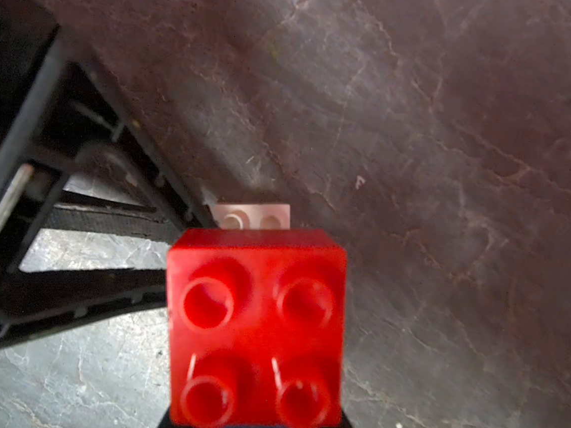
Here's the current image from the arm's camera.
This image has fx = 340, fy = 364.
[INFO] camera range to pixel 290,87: 15.5 cm.
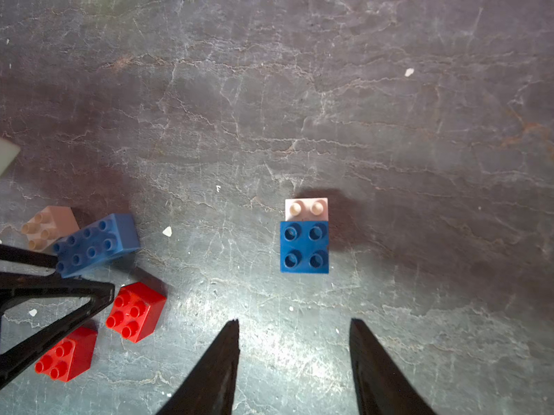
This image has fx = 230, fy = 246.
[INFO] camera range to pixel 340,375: 17.8 cm.
